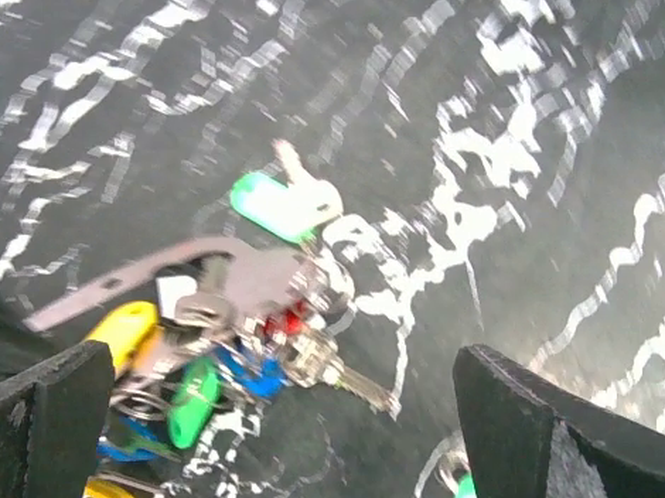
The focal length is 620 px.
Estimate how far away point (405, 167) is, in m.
0.28
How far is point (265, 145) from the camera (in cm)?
31.0
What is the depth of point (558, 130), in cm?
26.2
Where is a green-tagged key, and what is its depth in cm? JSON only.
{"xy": [197, 396], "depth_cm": 26.1}
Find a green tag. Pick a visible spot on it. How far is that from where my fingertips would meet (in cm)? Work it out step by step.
Where the fingertips would meet: at (279, 356), depth ≈ 14.9 cm
Green tag: at (263, 200), depth ≈ 29.6 cm
Ahead = object depth - fingertip depth = 29.6 - 14.9 = 14.7 cm
Right of the fingertips ≈ -1.6 cm
Down from the fingertips ≈ -5.8 cm
Straight-line distance = √(ahead² + right² + down²) = √(14.7² + (-1.6)² + (-5.8)²) = 15.9 cm
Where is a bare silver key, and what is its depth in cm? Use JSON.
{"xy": [313, 361], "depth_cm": 26.4}
